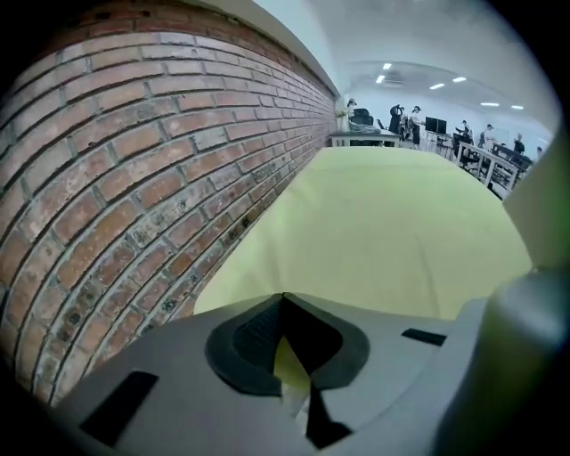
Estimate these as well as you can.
Point <232, 217> sits 431 mm from the camera.
Measured from the camera, point <313, 110> is 989 mm away.
Along the camera's viewing axis, point <172, 169> is 243 mm out.
In camera coordinates, point <361, 133> has a depth of 1222 mm.
